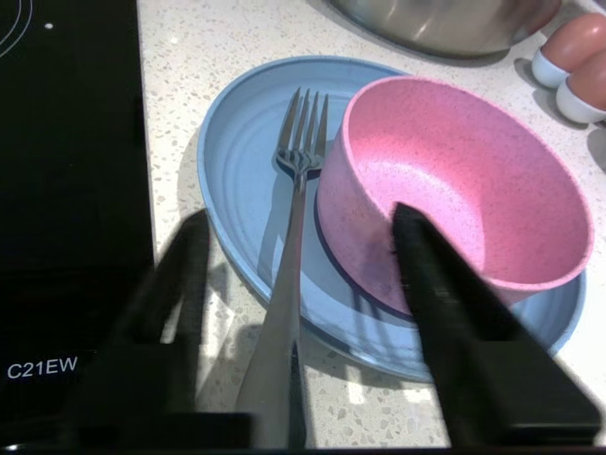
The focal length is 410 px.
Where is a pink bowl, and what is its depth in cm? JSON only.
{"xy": [464, 183], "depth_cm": 24.3}
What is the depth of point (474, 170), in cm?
23.5
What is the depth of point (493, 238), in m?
0.226
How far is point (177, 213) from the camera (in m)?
0.196
